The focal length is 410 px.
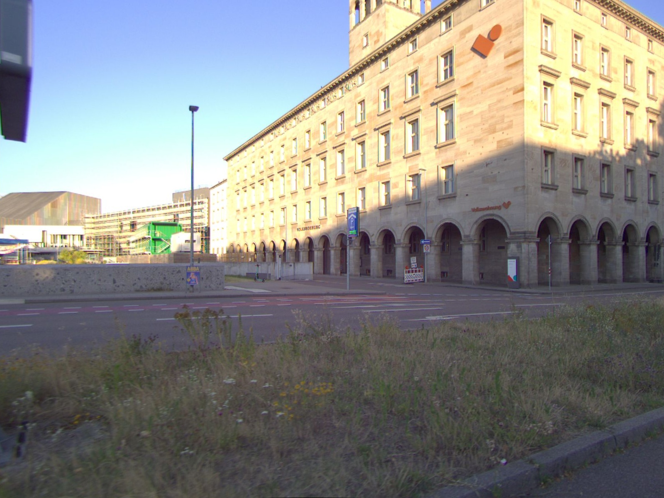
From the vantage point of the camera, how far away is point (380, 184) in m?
37.7

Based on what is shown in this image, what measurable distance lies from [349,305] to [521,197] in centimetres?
1738

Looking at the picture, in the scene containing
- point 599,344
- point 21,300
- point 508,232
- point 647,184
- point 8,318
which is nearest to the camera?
point 599,344

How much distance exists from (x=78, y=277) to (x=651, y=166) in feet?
142

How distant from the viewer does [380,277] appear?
35224 mm

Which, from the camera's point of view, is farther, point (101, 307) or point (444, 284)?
point (444, 284)

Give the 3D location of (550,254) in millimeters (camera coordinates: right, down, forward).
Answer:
(14726, 377, 28342)

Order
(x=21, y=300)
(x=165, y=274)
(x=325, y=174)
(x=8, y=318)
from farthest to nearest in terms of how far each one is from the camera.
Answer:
(x=325, y=174)
(x=165, y=274)
(x=21, y=300)
(x=8, y=318)

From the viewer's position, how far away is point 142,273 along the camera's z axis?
2136cm

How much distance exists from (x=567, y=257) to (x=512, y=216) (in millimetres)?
12171

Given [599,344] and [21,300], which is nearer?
[599,344]

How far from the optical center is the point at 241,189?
2669 inches

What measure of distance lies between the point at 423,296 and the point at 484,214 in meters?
12.6

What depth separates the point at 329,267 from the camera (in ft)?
146

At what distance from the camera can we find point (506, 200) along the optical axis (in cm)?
2674

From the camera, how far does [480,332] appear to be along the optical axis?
7082 mm

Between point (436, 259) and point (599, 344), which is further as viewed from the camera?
point (436, 259)

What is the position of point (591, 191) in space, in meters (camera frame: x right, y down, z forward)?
(18.64, -3.97, 30.39)

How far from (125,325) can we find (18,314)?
4.63 meters

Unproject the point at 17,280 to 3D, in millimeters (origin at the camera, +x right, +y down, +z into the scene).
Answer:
(-14716, 1416, 18437)

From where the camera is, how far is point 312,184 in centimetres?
4798

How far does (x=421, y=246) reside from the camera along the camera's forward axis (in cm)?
3211

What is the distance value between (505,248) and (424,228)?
7.17 m
